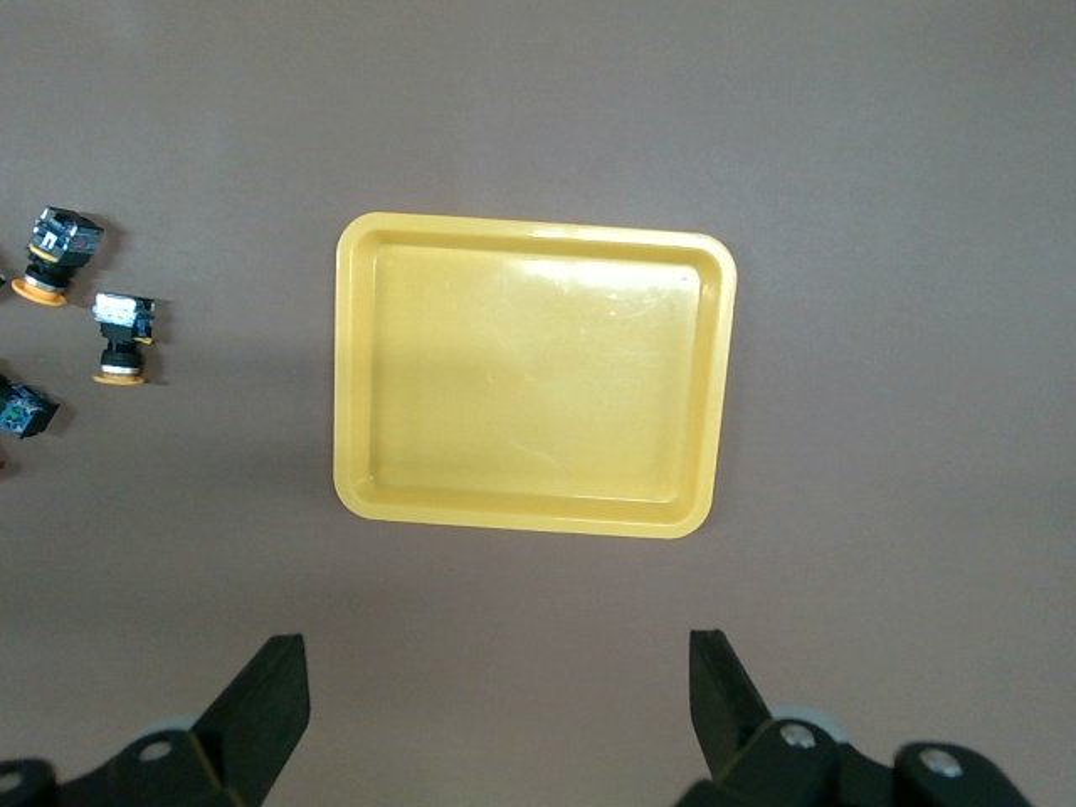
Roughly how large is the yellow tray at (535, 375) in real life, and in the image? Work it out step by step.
Physical span ≈ 33.2 cm
Edges: (335, 363), (724, 389)
Span in pixels = sqrt((724 - 335)^2 + (389 - 363)^2) = 390 px
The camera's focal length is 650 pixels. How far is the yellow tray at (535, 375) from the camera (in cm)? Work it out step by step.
Distance from the camera = focal length * physical span / span in pixels = 650 * 33.2 / 390 = 55.3 cm
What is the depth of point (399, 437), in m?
0.59
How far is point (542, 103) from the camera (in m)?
0.54
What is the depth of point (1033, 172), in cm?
54.4
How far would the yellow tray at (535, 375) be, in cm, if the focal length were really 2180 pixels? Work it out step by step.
Distance from the camera = focal length * physical span / span in pixels = 2180 * 33.2 / 390 = 185.6 cm
